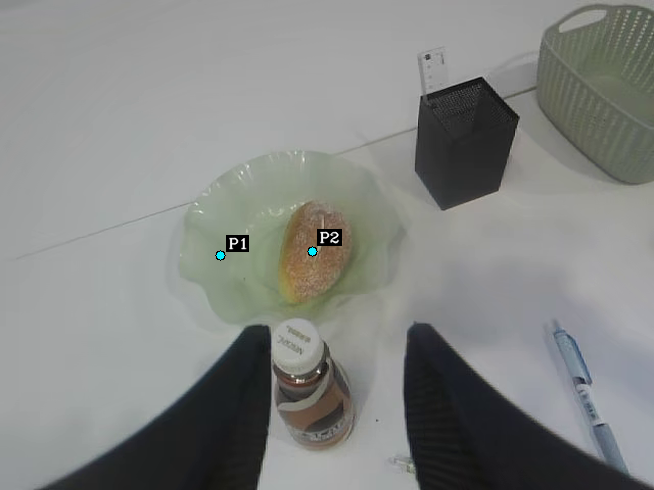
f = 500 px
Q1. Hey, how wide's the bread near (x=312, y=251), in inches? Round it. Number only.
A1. 3

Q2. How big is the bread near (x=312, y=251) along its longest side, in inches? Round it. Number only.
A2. 4

